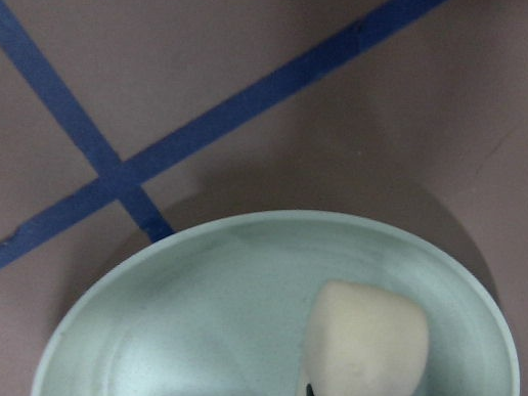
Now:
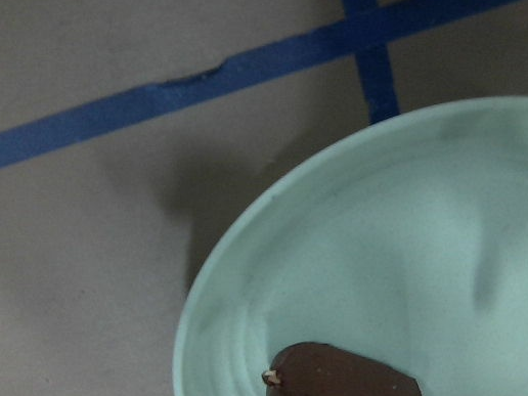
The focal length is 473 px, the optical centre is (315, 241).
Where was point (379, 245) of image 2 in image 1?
[200, 336]
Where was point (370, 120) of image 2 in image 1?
[153, 243]
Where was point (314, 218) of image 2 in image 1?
[132, 329]
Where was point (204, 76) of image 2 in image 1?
[6, 243]
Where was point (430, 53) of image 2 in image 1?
[179, 184]
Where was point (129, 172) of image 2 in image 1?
out of view
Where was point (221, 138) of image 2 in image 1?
[37, 284]
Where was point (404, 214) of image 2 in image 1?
[211, 308]
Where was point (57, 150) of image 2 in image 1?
out of view
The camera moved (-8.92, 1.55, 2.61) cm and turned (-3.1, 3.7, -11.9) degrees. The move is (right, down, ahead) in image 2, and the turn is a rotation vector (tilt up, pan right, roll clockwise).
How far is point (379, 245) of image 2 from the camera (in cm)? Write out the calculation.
Same point in image 1: (200, 336)
Lens distortion: small
Corrected for the turn = (200, 336) rotated by (3.1, -3.7, 11.9) degrees = (154, 282)
Shift in x = 154 - 379 = -225 px
Pixels from centre = 154 - 315 = -161 px
Depth = (focal length × move right - pixels from centre × move ahead) / shift = (473 × (-8.92) - (-161) × 2.61) / (-225) = (-4219.16 - (-420.21)) / (-225) = -3798.95 / (-225) = 16.9 cm
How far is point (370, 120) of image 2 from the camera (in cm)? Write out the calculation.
Same point in image 1: (153, 243)
Lens distortion: small
Corrected for the turn = (153, 243) rotated by (3.1, -3.7, 11.9) degrees = (124, 180)
Shift in x = 124 - 370 = -246 px
Pixels from centre = 124 - 315 = -191 px
Depth = (focal length × move right - pixels from centre × move ahead) / shift = (473 × (-8.92) - (-191) × 2.61) / (-246) = (-4219.16 - (-498.51)) / (-246) = -3720.65 / (-246) = 15.1 cm
